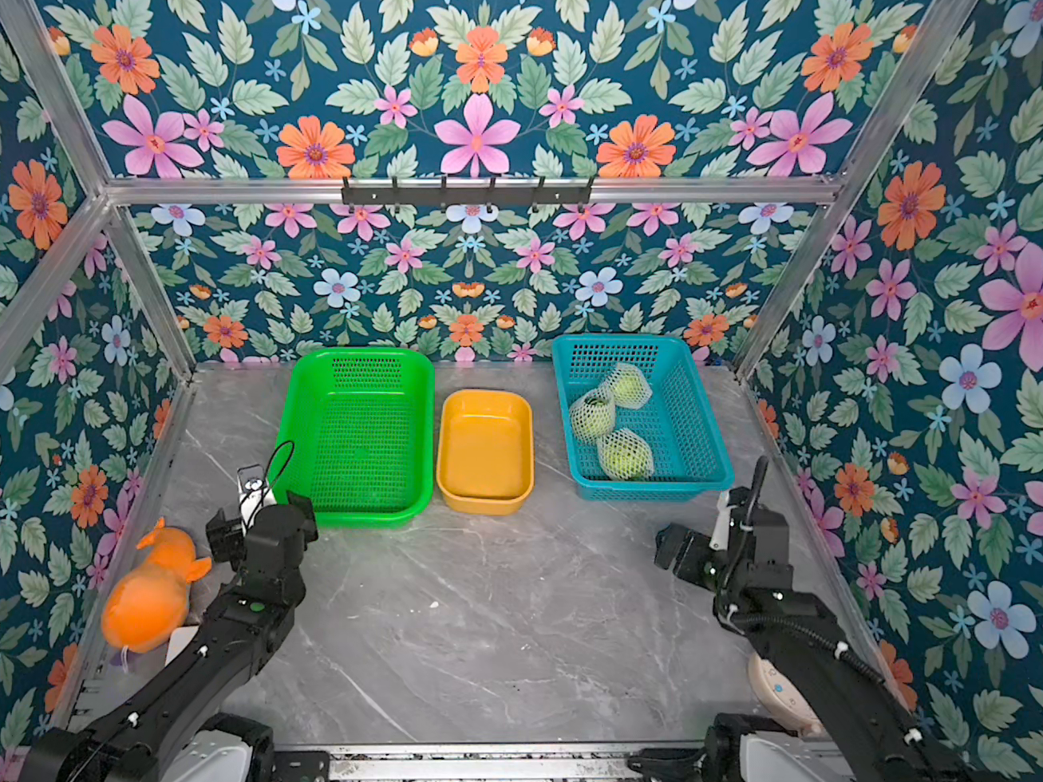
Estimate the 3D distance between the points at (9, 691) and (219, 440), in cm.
49.0
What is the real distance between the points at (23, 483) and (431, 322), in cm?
73.1
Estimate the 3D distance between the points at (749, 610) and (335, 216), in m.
0.842
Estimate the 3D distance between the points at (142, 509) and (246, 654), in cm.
60.6
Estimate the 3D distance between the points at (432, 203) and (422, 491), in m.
0.464
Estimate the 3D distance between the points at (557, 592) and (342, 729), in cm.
37.7
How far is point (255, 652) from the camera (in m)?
0.598
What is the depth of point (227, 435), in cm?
112.0
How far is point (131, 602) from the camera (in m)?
0.828
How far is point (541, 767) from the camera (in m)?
0.770
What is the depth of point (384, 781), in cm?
76.7
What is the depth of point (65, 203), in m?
0.887
